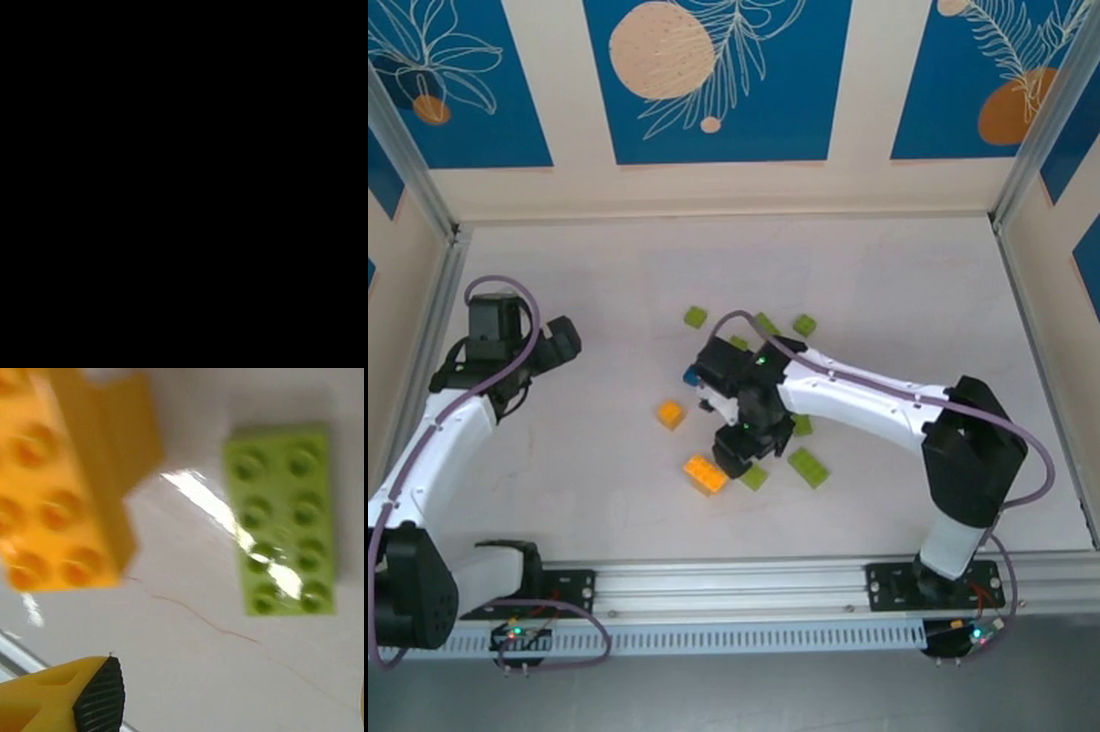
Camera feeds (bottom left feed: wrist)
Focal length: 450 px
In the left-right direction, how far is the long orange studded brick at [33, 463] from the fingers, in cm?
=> Left by 5 cm
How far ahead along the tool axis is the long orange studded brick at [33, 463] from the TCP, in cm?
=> 3 cm
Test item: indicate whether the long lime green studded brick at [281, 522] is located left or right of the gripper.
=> Right
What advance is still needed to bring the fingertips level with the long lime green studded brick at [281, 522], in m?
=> 0.06 m
